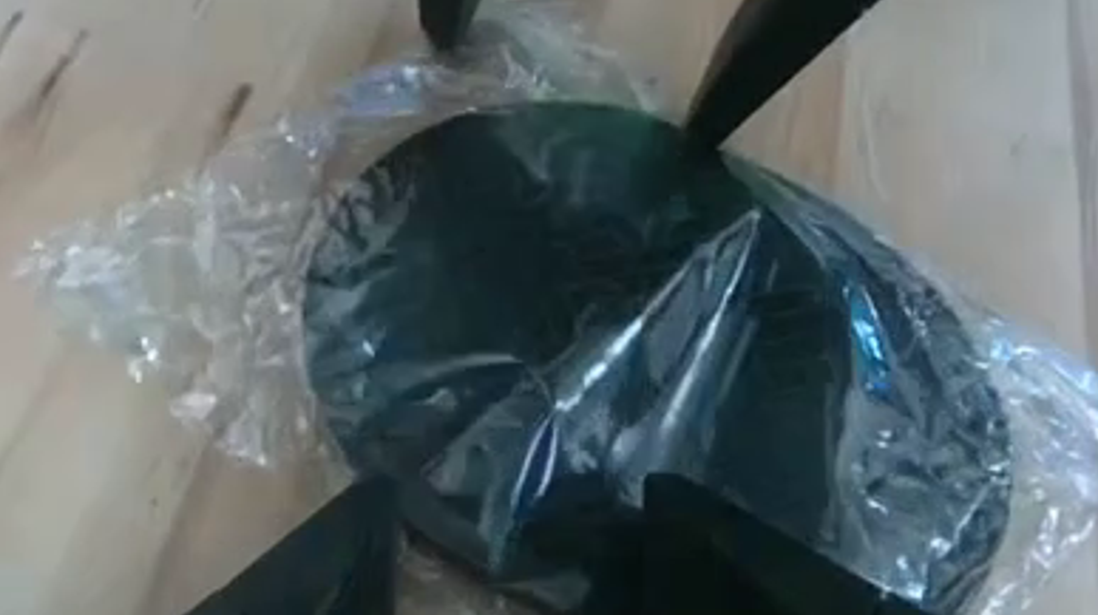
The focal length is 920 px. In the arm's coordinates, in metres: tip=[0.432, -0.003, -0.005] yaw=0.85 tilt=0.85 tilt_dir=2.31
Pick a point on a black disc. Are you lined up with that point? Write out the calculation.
Black disc: pixel (591, 324)
Where the gripper would land, going straight down: (528, 524)
Error right in the image ≈ 0.010 m
Error up in the image ≈ 0.027 m
Image right, in the arm's axes = (cos(yaw), sin(yaw)) = (cos(0.85), sin(0.85)) = (0.660, 0.751)
Image up, in the arm's axes = (-sin(yaw), cos(yaw)) = (-0.751, 0.660)
Move = error right × image right + error up × image up = 0.010 × (0.660, 0.751) + 0.027 × (-0.751, 0.660) = (-0.014, 0.025) m
Target = tip + move = (0.432, -0.003) + (-0.014, 0.025) = (0.418, 0.022) m
Length of the move = √((-0.014)² + 0.025²) = 0.029 m
Lined up (within 0.02 m)? 0.029 ≥ 0.02, so no
